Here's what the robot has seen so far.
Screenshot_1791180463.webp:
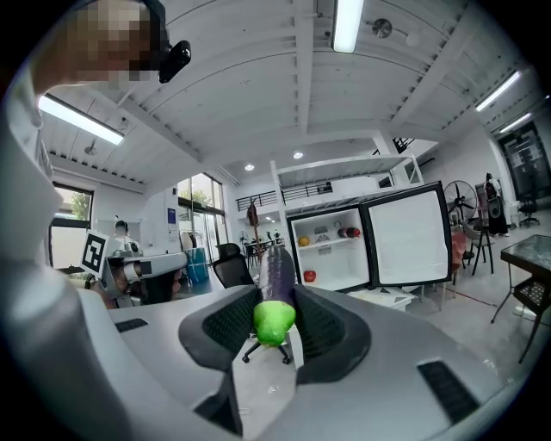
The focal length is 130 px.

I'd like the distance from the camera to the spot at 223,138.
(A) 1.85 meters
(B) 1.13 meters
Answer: (A) 1.85 meters
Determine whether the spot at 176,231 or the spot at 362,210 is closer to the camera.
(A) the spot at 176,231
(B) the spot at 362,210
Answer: (B) the spot at 362,210
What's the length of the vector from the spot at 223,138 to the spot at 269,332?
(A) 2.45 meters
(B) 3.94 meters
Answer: (A) 2.45 meters
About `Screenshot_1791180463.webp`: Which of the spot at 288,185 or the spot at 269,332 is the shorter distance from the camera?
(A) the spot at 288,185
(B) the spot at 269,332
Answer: (B) the spot at 269,332
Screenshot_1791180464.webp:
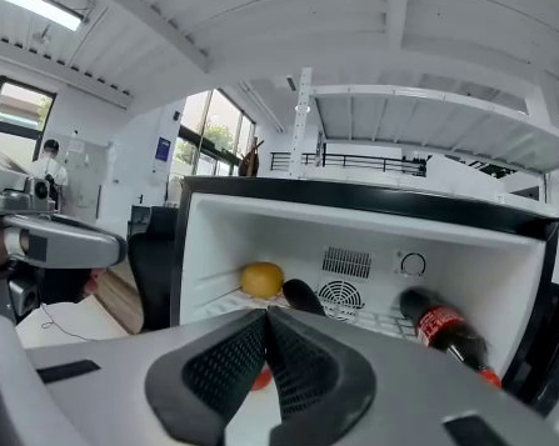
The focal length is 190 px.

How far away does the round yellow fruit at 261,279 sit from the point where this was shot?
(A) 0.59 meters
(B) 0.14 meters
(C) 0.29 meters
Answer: (C) 0.29 meters
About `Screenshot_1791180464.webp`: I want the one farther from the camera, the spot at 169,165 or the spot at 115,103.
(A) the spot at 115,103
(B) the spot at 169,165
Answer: (B) the spot at 169,165
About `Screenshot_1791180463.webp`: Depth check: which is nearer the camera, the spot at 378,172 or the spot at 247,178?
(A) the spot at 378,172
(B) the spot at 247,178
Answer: (A) the spot at 378,172
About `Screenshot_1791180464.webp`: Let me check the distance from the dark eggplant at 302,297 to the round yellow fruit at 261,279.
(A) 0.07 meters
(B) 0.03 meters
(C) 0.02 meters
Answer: (A) 0.07 meters
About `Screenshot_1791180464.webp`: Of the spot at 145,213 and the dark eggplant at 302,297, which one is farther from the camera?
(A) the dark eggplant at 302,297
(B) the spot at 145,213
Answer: (B) the spot at 145,213
